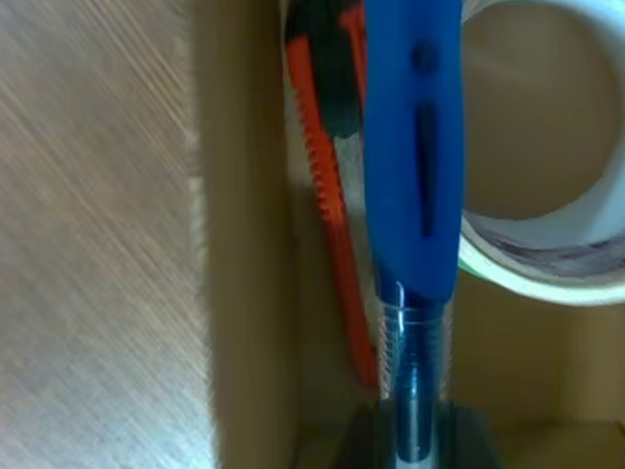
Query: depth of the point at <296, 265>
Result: I'd say 22.6cm.
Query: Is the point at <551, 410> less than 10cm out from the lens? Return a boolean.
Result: False
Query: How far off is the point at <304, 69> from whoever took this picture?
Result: The depth is 19.6cm.
